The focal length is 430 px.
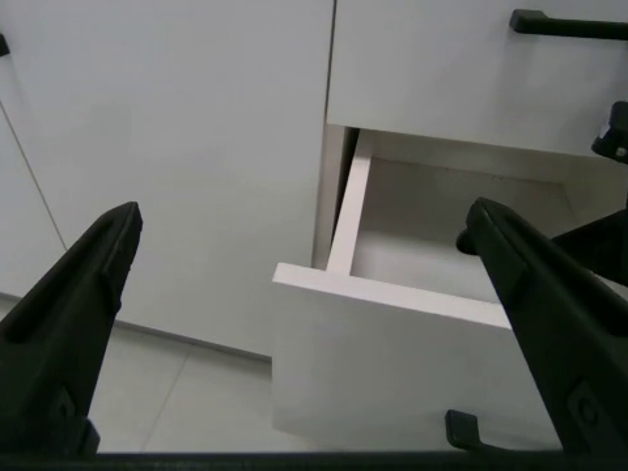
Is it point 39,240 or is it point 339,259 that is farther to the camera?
point 39,240

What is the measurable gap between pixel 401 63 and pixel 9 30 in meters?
0.40

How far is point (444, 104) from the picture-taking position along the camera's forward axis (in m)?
0.40

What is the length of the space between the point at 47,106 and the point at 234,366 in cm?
51.4

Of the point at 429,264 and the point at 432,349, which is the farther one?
the point at 429,264

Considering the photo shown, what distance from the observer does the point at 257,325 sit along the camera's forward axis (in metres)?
0.64

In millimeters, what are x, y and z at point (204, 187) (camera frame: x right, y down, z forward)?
(-129, -56, 499)

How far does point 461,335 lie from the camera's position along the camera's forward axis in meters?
0.27

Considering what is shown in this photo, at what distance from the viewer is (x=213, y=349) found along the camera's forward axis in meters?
0.79

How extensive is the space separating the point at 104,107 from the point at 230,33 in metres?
0.18

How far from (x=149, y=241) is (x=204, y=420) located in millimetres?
336

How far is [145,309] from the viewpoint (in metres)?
0.67

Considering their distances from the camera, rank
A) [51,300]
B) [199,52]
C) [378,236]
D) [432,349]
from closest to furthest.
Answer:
[51,300], [432,349], [199,52], [378,236]

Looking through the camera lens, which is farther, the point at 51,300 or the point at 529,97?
the point at 529,97

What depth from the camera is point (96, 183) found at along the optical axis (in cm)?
52.7

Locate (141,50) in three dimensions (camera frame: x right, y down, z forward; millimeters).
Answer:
(-169, -182, 410)

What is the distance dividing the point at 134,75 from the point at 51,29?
0.09 metres

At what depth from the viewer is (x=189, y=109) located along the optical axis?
0.44 m

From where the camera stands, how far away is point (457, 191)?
637 mm

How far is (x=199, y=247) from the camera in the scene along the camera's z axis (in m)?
0.56

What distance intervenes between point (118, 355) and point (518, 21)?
771 millimetres

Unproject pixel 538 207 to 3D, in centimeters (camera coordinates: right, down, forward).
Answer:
(31.2, -3.9, 62.6)

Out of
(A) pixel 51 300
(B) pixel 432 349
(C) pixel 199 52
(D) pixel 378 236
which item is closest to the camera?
(A) pixel 51 300
